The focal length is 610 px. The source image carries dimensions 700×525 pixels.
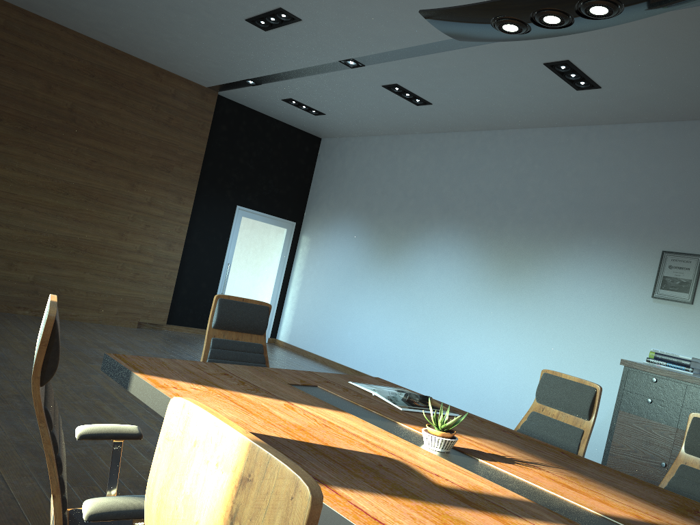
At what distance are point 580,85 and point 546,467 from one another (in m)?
4.56

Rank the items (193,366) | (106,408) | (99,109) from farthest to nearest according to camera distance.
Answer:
(99,109) > (106,408) > (193,366)

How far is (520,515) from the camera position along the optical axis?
180 centimetres

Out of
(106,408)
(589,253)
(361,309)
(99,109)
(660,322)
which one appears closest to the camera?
(106,408)

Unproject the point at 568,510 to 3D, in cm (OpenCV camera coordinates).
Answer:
(71, 72, 198)

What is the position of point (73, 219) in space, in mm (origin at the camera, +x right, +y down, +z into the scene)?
(-3701, -947, 8106)

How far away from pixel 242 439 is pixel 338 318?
28.6ft

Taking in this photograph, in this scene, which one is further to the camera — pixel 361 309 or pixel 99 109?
pixel 361 309

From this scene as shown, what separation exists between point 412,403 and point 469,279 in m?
4.84

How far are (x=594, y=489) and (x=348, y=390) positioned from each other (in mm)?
1323

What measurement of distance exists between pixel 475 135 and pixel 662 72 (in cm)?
308

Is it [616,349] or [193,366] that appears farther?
[616,349]

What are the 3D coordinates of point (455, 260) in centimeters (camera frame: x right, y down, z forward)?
(140, -39, 803)

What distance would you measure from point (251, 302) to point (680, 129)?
4.96 meters

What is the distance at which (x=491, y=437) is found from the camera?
285 centimetres

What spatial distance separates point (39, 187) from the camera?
778 cm

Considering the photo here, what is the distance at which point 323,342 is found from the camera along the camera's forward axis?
9728mm

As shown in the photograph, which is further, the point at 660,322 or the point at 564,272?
the point at 564,272

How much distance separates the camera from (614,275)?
6419 millimetres

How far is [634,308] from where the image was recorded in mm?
6218

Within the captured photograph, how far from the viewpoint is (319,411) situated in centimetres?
256

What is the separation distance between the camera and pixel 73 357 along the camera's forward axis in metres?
6.08

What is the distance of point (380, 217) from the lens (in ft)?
30.3
